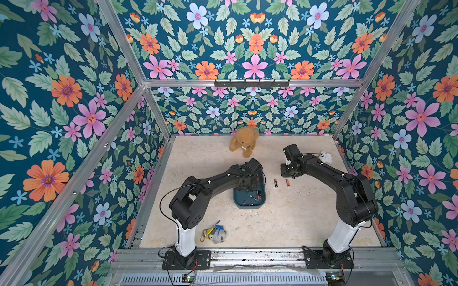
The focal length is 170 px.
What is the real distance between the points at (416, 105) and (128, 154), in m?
1.29
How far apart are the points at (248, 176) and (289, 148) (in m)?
0.23
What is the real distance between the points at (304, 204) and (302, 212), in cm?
4.7
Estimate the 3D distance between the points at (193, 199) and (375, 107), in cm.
106.4
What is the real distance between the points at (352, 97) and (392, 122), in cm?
29.6
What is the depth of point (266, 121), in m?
1.19
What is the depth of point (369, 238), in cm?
81.3
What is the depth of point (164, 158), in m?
1.15
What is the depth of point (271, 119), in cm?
116.9
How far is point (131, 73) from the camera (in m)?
0.88
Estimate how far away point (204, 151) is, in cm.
114.8
